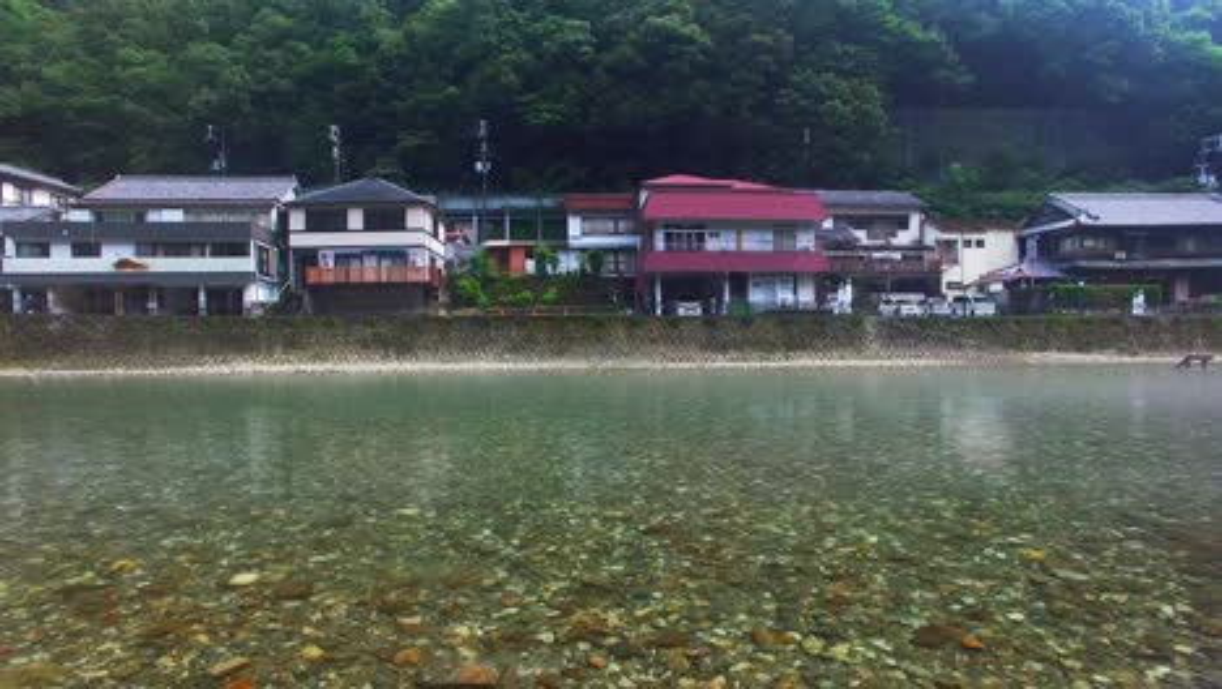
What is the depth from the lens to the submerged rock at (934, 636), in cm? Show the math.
Edge pixels: (912, 636), (962, 636)
Actual size across the view ≈ 37.1 cm
Size in pixels = 962 − 912 = 50 px
Focal length ≈ 810 px
Distance from the camera = focal length × actual size / size in pixels = 810 × 37.1 / 50 = 601.0 cm
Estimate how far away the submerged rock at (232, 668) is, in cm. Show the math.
Edge pixels: (210, 675), (250, 657)
Actual size across the view ≈ 30.0 cm
Size in pixels = √((250 − 210)² + (675 − 657)²) = 44 px
Distance from the camera = focal length × actual size / size in pixels = 810 × 30.0 / 44 = 552.3 cm
